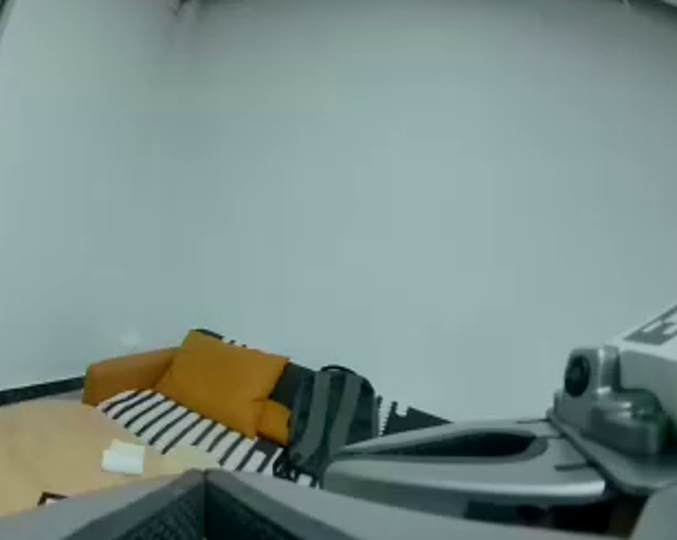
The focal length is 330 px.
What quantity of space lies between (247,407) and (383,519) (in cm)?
132.1

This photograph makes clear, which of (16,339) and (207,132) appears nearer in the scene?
(16,339)

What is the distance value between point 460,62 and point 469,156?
466mm

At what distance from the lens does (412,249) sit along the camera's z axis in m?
1.482

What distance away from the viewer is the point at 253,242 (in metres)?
1.626

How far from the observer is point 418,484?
0.110 meters

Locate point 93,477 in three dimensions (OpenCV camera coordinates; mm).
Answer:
(-557, 523, 560)

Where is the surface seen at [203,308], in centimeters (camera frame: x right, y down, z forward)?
(-70.0, 20.1, 165.2)

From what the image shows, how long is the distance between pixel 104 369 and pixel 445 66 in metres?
1.985

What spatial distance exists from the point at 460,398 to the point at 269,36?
6.710ft

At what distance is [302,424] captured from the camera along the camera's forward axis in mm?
1207

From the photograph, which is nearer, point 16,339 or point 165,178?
point 16,339

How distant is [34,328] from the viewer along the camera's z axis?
1.206m

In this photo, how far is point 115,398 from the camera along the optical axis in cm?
104.4

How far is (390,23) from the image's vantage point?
1588mm

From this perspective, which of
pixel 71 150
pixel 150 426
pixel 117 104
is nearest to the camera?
pixel 150 426

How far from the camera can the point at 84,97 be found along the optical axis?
1.332 m

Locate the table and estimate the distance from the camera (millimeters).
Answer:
(42,451), 540 millimeters
